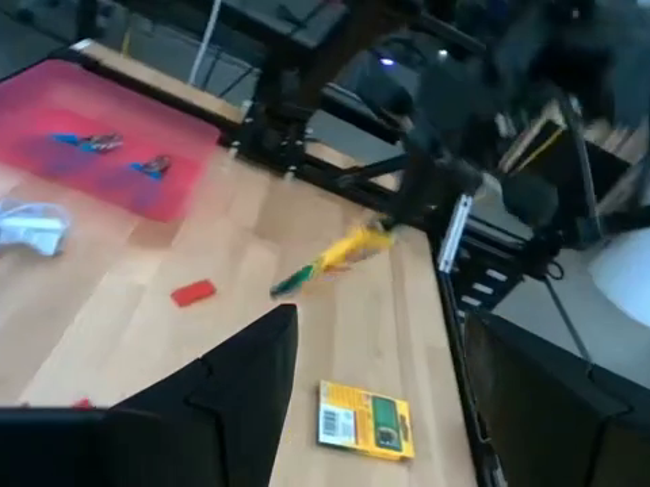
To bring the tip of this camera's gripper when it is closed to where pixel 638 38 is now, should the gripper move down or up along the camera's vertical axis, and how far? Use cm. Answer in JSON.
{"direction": "up", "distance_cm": 14.5}

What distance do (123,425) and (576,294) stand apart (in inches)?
136.35

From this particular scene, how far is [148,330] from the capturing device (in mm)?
463

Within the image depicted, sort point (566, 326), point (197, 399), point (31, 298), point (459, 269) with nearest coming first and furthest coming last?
point (197, 399) < point (31, 298) < point (459, 269) < point (566, 326)

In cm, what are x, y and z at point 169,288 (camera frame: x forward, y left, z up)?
(51.5, 18.0, -5.3)

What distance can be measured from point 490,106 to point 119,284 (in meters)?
0.42

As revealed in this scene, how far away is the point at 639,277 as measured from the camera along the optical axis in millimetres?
3052

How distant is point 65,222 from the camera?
509 mm

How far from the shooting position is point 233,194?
2.315 feet

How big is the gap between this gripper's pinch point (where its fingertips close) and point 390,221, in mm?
273

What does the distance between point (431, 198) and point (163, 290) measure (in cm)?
32.5

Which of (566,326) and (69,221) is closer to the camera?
(69,221)

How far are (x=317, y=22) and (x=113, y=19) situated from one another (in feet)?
8.23

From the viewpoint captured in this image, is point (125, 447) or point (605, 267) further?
point (605, 267)

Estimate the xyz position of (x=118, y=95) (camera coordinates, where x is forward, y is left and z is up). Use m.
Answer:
(0.681, 0.316, 0.227)

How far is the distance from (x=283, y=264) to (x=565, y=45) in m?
0.44

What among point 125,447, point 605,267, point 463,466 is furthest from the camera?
point 605,267

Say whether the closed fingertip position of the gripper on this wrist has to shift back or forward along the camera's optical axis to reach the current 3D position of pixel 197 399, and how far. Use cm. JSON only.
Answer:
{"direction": "back", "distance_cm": 4.8}

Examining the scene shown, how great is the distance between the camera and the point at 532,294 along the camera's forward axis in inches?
108.40

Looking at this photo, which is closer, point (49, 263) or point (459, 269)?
point (49, 263)

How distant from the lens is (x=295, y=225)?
0.71 meters

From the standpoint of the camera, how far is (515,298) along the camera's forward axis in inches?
103.01

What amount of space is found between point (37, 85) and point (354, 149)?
612 millimetres

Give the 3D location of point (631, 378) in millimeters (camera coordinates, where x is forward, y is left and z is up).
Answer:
(2469, -1792, -788)

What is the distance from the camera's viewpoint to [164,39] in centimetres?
313.7

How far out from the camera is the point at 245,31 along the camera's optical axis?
3.241ft

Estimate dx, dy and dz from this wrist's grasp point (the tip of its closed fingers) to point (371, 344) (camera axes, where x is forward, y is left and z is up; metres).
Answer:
(0.480, -0.050, -0.116)
